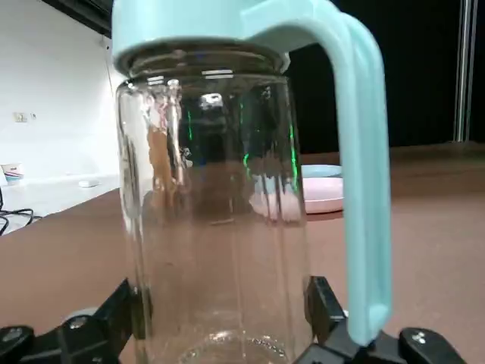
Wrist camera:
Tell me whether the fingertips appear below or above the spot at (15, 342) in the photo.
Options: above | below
above
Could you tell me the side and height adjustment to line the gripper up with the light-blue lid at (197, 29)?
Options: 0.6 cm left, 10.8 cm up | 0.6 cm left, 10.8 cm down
0.6 cm left, 10.8 cm up
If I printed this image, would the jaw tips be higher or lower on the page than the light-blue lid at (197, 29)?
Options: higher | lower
lower
